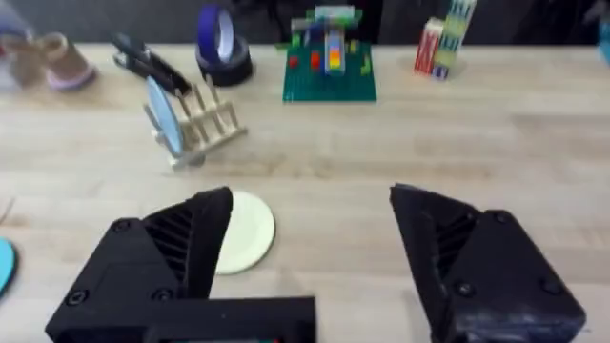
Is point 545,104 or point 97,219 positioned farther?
point 545,104

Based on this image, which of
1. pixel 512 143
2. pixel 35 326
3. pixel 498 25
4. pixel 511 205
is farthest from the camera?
pixel 498 25

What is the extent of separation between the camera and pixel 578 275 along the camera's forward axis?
1.348 feet

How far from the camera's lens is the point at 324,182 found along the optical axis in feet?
1.63

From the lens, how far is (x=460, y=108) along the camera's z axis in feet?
1.88

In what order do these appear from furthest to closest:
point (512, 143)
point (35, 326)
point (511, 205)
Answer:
point (512, 143) > point (511, 205) > point (35, 326)

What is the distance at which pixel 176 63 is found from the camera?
0.66 meters

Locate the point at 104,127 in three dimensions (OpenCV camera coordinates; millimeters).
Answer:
(-338, -65, 574)

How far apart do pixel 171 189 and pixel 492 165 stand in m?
0.46

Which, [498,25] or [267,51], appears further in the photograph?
[498,25]

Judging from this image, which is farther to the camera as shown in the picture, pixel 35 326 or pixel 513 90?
pixel 513 90

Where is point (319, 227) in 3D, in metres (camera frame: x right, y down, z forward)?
(0.014, 0.080, 0.457)

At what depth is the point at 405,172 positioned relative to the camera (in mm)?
503

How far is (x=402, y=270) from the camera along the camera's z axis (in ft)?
1.38

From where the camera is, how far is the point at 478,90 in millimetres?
598

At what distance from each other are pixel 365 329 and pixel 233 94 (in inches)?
16.76

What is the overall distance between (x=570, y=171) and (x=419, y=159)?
0.21 metres

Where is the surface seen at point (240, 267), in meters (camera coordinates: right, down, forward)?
(-0.083, 0.122, 0.421)

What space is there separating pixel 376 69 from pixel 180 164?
14.95 inches

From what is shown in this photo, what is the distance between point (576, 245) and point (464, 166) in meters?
0.16

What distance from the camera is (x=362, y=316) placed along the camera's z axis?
15.48 inches

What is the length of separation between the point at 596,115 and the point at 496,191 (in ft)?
0.80

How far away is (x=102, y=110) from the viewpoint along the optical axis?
59.9cm
